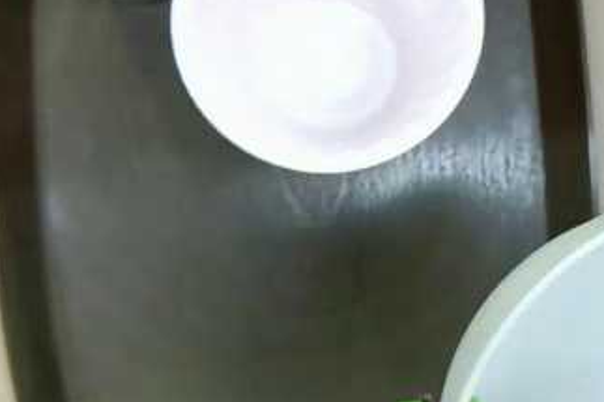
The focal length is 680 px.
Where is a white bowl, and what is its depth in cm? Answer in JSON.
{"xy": [326, 8], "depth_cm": 30.9}
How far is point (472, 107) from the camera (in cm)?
32.9
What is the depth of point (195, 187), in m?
0.313
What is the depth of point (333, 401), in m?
0.330
